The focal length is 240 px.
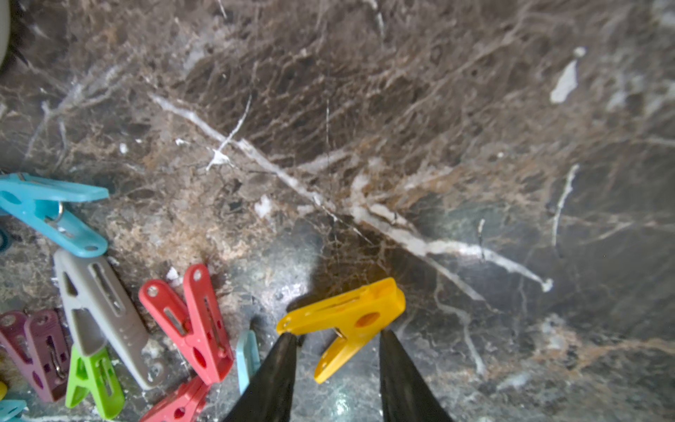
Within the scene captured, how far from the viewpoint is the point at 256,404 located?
6.1 cm

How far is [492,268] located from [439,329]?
3.3cm

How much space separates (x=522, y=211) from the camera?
3.38 inches

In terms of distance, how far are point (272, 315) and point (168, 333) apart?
49mm

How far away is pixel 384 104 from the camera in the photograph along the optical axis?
0.084m

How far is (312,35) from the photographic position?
0.083 meters

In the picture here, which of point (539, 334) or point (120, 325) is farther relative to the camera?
point (120, 325)

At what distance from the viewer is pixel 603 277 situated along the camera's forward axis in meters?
0.087

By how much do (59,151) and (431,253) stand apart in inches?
6.82

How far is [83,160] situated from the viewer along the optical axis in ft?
0.359

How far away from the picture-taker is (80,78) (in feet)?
0.327

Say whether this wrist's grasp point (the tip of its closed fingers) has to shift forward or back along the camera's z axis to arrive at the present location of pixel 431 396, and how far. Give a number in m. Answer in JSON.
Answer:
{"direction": "back", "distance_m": 0.032}

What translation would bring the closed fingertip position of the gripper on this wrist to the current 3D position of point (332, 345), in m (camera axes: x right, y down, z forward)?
(-0.003, 0.009, 0.017)

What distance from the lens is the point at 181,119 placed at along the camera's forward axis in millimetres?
97

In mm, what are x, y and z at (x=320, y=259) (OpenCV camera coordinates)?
(-7, 20, 103)

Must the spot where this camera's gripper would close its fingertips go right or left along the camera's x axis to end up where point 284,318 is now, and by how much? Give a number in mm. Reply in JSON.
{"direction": "left", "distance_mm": 24}

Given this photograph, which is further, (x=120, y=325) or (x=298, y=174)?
(x=120, y=325)

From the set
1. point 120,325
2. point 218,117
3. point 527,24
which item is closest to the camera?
point 527,24

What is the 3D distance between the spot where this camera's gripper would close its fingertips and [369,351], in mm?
25

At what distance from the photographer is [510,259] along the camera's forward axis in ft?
0.298

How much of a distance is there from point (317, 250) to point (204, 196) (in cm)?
5.5

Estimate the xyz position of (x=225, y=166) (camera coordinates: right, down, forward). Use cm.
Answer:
(-4.6, -1.7, 9.9)

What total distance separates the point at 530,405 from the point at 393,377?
8.3 cm

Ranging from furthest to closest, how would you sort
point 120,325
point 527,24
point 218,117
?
1. point 120,325
2. point 218,117
3. point 527,24

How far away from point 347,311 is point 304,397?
6.8 cm

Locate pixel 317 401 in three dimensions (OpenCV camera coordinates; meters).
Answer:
(-0.010, 0.094, 0.124)
